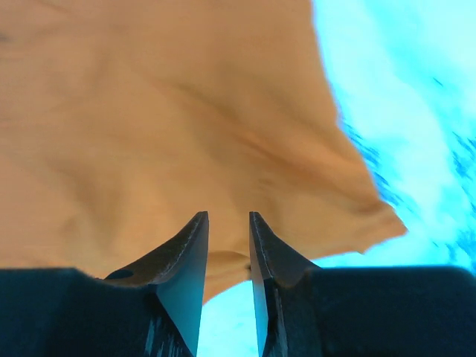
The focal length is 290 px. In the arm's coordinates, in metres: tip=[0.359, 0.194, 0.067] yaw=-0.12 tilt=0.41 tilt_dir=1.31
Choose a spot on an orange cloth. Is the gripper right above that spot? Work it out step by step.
Orange cloth: at (151, 113)
Spot straight below the gripper: (225, 175)
Gap right in the image ≈ -0.042 m
Gap up in the image ≈ 0.043 m
Image right, in the arm's axes = (cos(yaw), sin(yaw)) = (cos(-0.12), sin(-0.12)) = (0.993, -0.120)
Image up, in the arm's axes = (-sin(yaw), cos(yaw)) = (0.120, 0.993)
Move = gap right · image right + gap up · image up = -0.042 · (0.993, -0.120) + 0.043 · (0.120, 0.993) = (-0.037, 0.048) m
Goal = tip + move = (0.359, 0.194) + (-0.037, 0.048) = (0.322, 0.242) m
Length of the move = √((-0.037)² + 0.048²) = 0.061 m
Lined up (within 0.02 m)? 0.061 ≥ 0.02, so no
